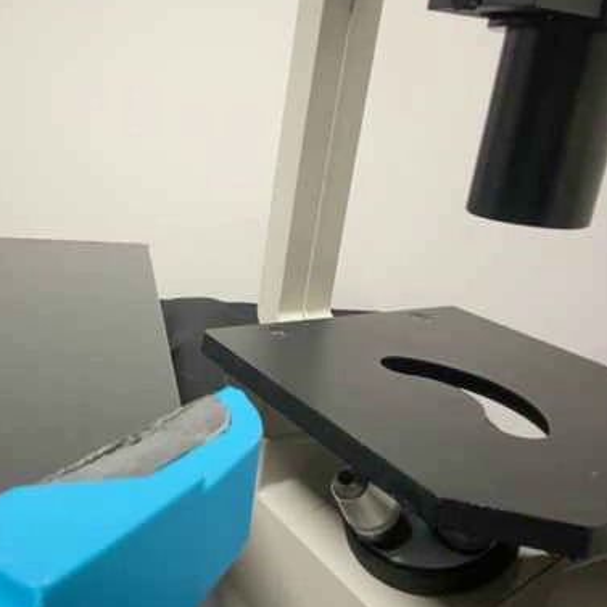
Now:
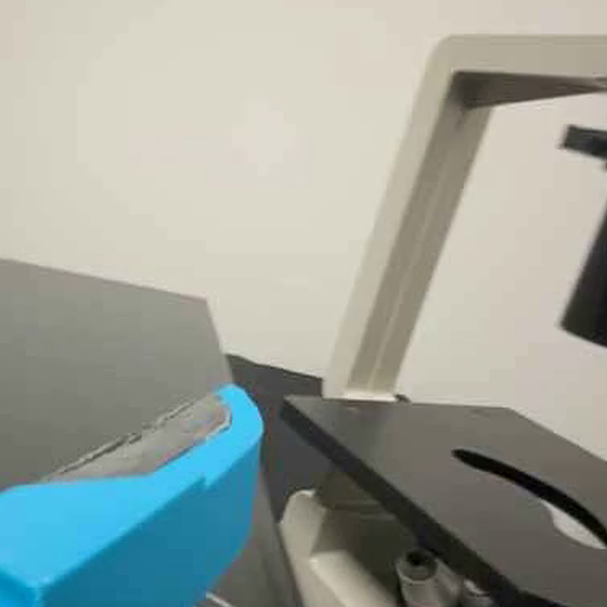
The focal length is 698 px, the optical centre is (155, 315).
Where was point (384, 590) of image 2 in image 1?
[332, 511]
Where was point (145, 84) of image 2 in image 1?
[63, 30]
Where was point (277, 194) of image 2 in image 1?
[219, 125]
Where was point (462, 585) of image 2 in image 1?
[398, 499]
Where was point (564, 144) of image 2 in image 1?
[431, 4]
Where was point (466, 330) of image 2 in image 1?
[432, 235]
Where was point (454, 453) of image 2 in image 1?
[383, 361]
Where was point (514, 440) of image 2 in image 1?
[452, 338]
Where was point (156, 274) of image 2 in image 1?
[110, 228]
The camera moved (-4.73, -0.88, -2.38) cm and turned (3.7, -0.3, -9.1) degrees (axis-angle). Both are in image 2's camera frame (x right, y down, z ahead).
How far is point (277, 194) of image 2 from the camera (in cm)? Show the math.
In image 1: (219, 125)
Lens distortion: small
Without the rotation = (219, 125) rotated by (-3.7, 0.3, 9.1) degrees = (247, 185)
Shift in x = 247 - 277 = -30 px
Pixels from centre = 247 - 155 = 92 px
Depth = (focal length * move right - pixels from centre * move ahead) / shift = (698 * (-4.73) - 92 * (-2.38)) / (-30) = (-3301.54 - (-218.96)) / (-30) = -3082.58 / (-30) = 102.8 cm
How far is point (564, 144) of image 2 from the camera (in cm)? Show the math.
In image 1: (431, 4)
Lens distortion: too large to triangulate
Estimated depth ~ 28.2 cm
